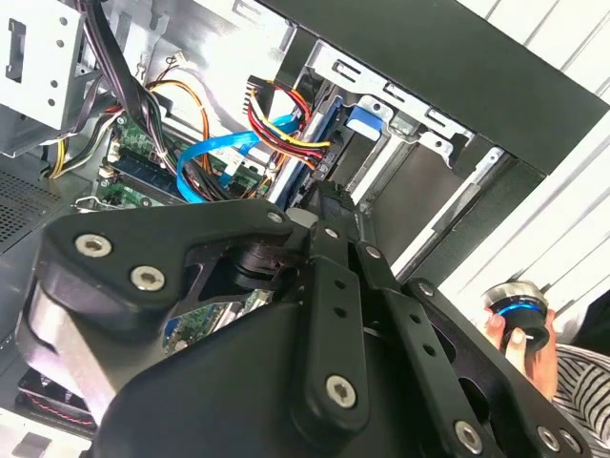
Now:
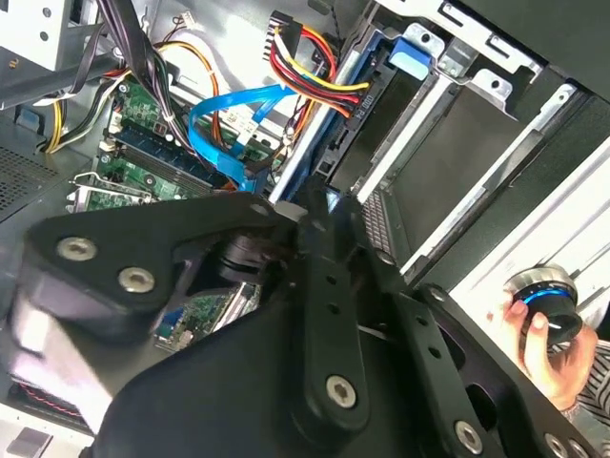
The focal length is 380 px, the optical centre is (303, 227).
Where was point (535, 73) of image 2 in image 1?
[468, 138]
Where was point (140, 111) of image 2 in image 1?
[137, 140]
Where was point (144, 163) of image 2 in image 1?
[140, 188]
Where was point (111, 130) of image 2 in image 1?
[110, 159]
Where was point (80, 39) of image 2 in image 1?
[83, 84]
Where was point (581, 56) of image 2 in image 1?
[503, 128]
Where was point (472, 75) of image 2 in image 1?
[419, 135]
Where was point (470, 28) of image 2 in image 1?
[411, 103]
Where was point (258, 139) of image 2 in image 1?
[246, 166]
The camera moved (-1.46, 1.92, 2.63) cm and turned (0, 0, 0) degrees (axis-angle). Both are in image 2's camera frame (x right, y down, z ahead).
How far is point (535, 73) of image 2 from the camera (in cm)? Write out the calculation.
In image 1: (468, 138)
Lens distortion: small
With the camera's turn undone = (468, 138) rotated by (0, 0, 0) degrees = (468, 138)
Parallax in x = 468 − 535 = -67 px
Pixels from centre = 468 − 303 = 165 px
Depth = (focal length × move right − pixels from centre × move ahead) / parallax = (380 × (-1.46) − 165 × 2.63) / (-67) = (-554.8 − 433.95) / (-67) = -988.75 / (-67) = 14.8 cm
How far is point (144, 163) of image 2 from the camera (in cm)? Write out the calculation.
In image 1: (140, 188)
Lens distortion: small
With the camera's turn undone = (140, 188) rotated by (0, 0, 0) degrees = (140, 188)
Parallax in y = 188 − 163 = 25 px
Pixels from centre = 188 − 227 = -39 px
Depth = (focal length × move down − pixels from centre × move ahead) / parallax = (380 × 1.92 − (-39) × 2.63) / 25 = (729.6 − (-102.57)) / 25 = 832.17 / 25 = 33.3 cm
